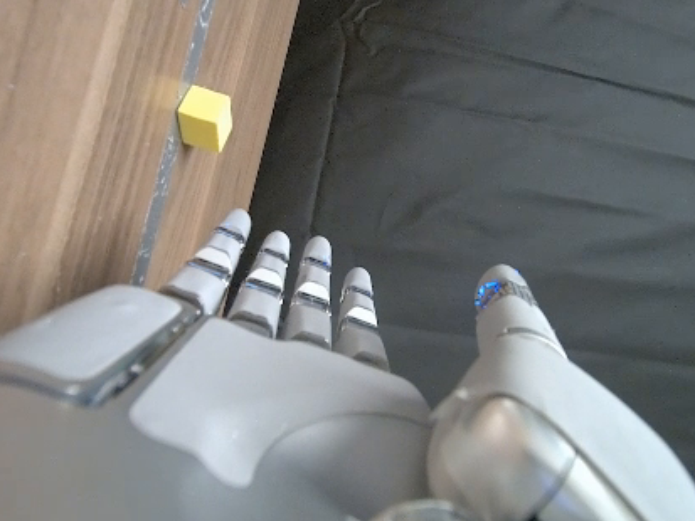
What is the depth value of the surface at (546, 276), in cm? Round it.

53

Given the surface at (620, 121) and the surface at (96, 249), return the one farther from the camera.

surface at (620, 121)

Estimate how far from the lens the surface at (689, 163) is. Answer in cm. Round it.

56

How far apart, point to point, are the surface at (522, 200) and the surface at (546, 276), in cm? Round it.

11

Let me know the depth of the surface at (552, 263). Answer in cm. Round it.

54

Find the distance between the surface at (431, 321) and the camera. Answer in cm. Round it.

52

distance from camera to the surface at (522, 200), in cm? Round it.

53

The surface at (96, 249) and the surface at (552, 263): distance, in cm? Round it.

55

